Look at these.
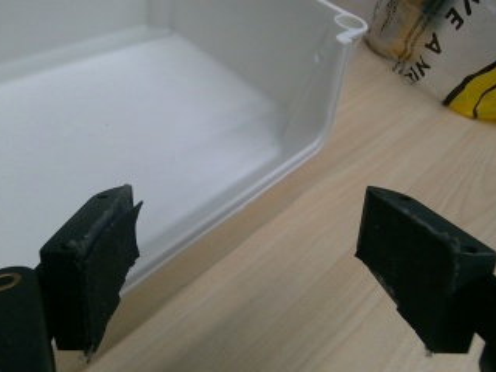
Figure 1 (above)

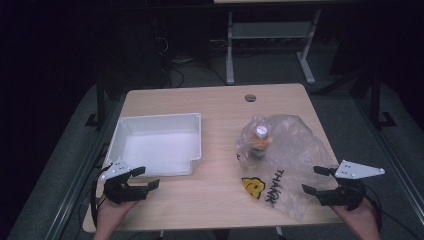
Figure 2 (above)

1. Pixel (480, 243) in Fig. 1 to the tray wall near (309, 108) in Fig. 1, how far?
approx. 14.1 cm
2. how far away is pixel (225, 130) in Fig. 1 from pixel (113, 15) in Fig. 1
approx. 14.4 cm
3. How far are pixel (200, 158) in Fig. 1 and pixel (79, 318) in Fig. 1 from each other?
approx. 15.1 cm
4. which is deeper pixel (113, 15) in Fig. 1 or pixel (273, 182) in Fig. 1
pixel (113, 15) in Fig. 1
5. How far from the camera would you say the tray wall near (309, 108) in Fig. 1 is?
approx. 20.1 cm
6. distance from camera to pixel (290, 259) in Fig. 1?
approx. 17.6 cm
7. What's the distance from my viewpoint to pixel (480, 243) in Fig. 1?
approx. 7.3 cm
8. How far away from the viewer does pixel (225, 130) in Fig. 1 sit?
approx. 22.9 cm
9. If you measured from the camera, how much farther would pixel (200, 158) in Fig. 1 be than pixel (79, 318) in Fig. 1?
approx. 14.4 cm
